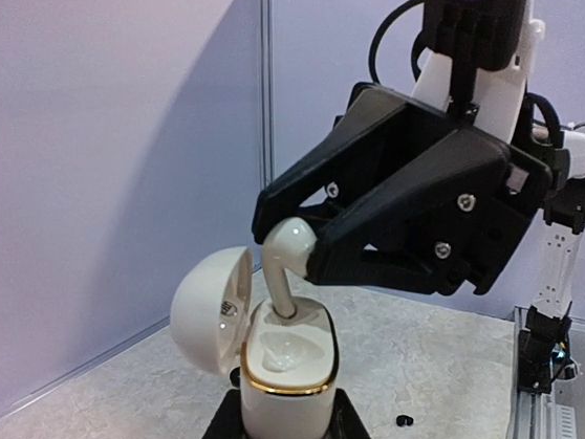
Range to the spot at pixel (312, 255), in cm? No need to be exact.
I'd say 9 cm.
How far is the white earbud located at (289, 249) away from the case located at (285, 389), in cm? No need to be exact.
Straight line: 4 cm.
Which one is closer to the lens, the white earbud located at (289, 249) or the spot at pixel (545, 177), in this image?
The white earbud located at (289, 249) is nearer the lens.
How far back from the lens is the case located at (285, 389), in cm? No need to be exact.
About 7 cm.
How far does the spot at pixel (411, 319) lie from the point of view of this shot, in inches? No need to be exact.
Roughly 30 in.
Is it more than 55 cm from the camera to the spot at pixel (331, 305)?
yes
